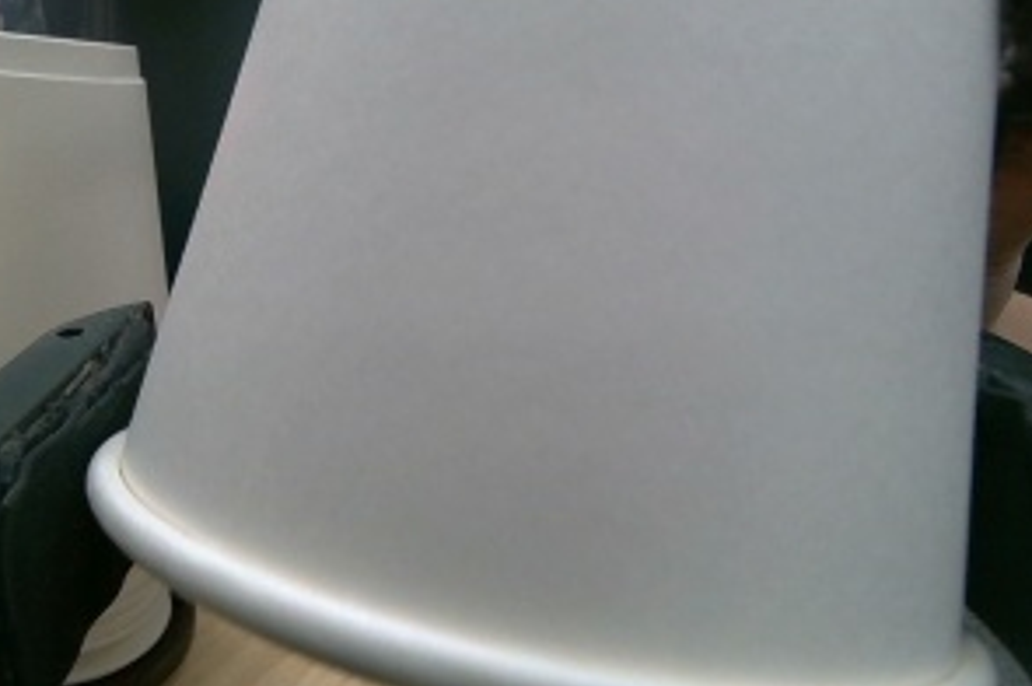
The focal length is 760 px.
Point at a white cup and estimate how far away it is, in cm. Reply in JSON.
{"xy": [589, 309], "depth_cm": 5.8}
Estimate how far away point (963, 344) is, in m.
0.07
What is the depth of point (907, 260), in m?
0.06
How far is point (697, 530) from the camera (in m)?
0.06
